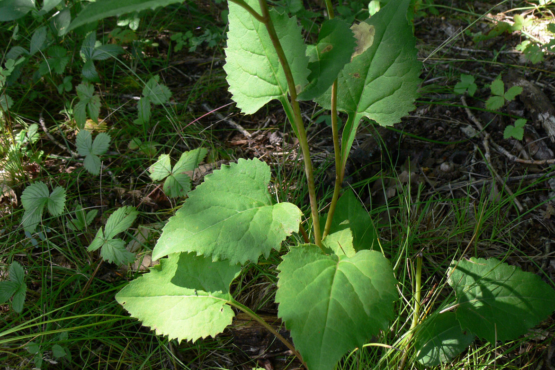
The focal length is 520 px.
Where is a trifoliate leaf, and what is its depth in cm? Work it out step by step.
Location: (12, 287)
Endpoints: (12, 308), (17, 262)
Span in the image = √((17 − 12)² + (308 − 262)²) = 46 px
True span ≈ 4.0 cm
Depth = focal length × true span ÷ span in the image = 520 × 4.0 ÷ 46 = 45.2 cm
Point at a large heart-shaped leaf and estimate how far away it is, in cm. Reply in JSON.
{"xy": [258, 50], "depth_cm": 38.5}
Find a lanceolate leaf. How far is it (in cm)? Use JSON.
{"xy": [378, 71], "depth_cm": 40.5}
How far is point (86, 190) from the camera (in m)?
0.56
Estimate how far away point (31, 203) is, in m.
0.50
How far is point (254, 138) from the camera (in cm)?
62.2
